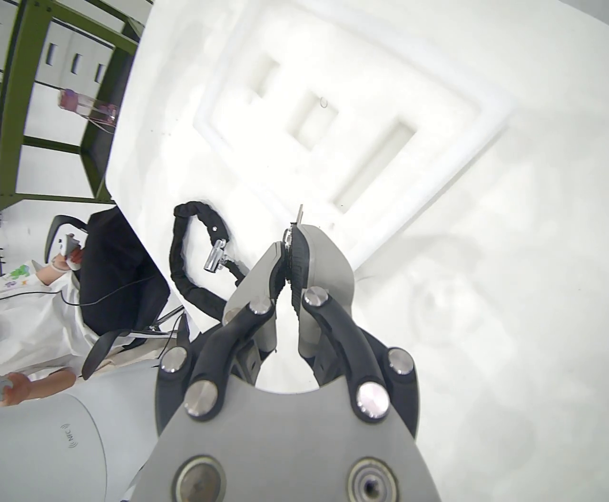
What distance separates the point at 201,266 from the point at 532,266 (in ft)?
1.448

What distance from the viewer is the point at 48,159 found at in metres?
2.626

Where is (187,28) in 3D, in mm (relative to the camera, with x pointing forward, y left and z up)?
(363, 184, 373)

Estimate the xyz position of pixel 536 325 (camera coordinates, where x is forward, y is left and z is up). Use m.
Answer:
(0.177, -0.210, -0.070)

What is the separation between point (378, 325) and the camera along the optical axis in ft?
0.838

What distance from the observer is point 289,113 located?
25.2cm

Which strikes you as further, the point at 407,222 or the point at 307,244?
the point at 407,222

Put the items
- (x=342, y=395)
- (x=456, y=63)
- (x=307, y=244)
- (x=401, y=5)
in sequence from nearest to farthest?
1. (x=342, y=395)
2. (x=307, y=244)
3. (x=456, y=63)
4. (x=401, y=5)

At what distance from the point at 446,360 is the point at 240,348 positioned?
0.240 meters

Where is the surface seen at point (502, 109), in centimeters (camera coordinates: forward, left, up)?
(14.7, -15.0, 9.8)

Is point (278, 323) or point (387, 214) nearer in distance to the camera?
point (387, 214)

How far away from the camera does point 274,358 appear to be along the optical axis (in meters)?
0.344

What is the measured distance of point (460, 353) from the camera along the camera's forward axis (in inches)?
8.36

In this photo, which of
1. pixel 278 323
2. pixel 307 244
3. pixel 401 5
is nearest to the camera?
pixel 307 244

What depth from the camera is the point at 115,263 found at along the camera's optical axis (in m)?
0.642

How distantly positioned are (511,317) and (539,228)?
0.081 meters

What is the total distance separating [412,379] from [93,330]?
992 millimetres

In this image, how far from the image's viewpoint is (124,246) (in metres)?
0.633

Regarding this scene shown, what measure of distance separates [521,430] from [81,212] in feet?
10.348

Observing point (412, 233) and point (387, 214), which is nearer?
point (387, 214)

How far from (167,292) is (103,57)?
4.906 feet

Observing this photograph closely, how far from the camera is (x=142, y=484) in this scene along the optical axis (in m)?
0.044

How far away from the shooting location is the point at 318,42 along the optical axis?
8.76 inches
